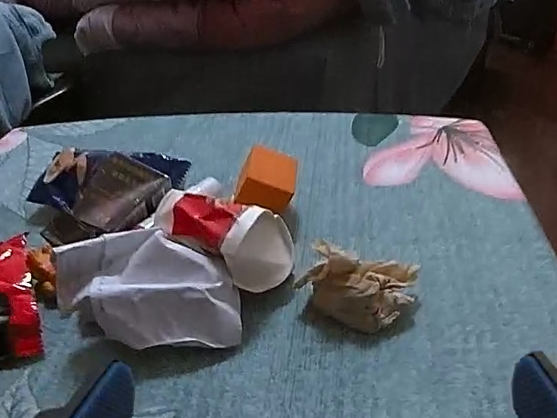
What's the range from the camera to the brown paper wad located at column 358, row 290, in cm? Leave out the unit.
24.1

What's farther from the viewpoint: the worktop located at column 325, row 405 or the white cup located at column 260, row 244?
white cup

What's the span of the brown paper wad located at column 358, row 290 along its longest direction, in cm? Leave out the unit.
6.4

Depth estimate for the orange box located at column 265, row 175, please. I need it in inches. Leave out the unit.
12.1

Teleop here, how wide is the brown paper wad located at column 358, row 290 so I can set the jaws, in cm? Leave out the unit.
4.0

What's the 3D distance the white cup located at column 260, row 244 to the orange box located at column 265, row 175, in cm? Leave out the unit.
6.7

